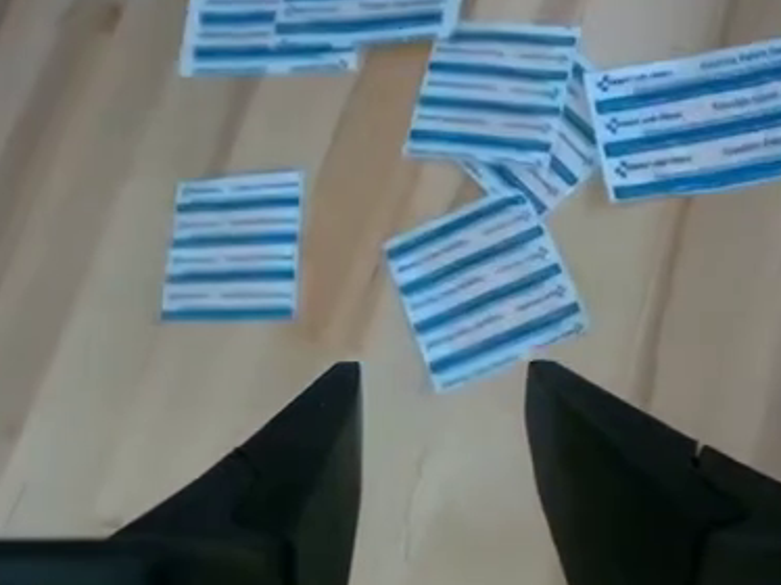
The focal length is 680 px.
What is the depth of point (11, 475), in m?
0.28
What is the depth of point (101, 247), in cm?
30.4
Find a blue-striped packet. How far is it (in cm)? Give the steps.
Pixel: (489, 297)
Endpoints: (452, 214), (515, 362)
Apparent size = sqrt((515 - 452)**2 + (362 - 214)**2) = 161 px
Real size ~ 6.2 cm
Depth = focal length * real size / apparent size = 680 * 6.2 / 161 = 26.2 cm
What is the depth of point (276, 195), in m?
0.29
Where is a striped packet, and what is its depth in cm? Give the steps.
Pixel: (234, 253)
Endpoints: (231, 176), (231, 320)
Apparent size = 320 - 176 = 144 px
Real size ~ 6.4 cm
Depth = focal length * real size / apparent size = 680 * 6.4 / 144 = 30.2 cm
